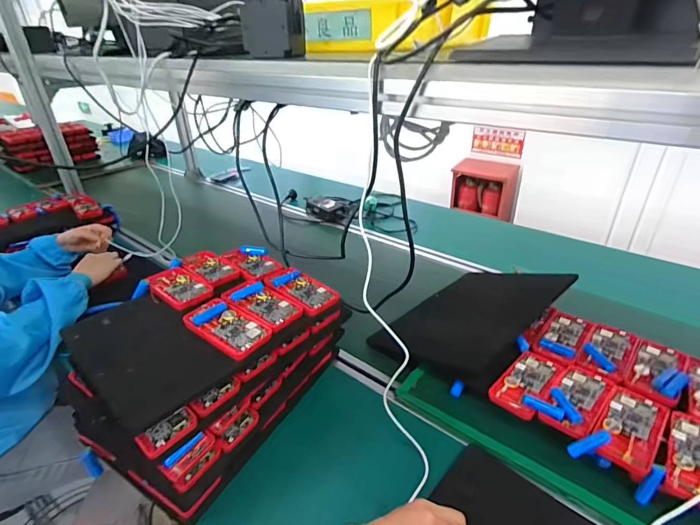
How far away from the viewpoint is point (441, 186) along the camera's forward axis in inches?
93.54

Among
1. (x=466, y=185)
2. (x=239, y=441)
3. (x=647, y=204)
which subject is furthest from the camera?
(x=466, y=185)

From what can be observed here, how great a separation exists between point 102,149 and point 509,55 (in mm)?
2140

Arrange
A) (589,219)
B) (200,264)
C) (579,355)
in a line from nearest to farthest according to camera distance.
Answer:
(579,355) < (200,264) < (589,219)

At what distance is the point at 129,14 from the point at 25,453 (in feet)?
2.820

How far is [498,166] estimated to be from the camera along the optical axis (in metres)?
2.283

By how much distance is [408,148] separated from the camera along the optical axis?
783 mm

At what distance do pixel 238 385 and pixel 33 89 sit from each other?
130.0 cm

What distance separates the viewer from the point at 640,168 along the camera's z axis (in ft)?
5.553

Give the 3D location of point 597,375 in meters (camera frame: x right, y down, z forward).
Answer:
(0.362, 0.165, 0.573)

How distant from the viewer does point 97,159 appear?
1935 mm

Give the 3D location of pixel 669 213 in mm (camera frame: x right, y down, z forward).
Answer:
(1382, -211, 1696)

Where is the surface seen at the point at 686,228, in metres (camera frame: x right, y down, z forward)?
(1.444, -0.144, 1.685)

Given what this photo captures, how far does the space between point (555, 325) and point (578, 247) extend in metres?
0.267

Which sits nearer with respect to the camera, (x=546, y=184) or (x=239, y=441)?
(x=239, y=441)

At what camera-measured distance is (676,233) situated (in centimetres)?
171.1

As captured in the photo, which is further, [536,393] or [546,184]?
[546,184]

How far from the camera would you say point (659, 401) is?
0.532m

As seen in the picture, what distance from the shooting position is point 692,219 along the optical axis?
165.6 centimetres

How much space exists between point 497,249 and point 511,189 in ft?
4.700

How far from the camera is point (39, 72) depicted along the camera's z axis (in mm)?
1203

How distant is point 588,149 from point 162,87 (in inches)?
70.57

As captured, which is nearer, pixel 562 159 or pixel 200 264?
pixel 200 264
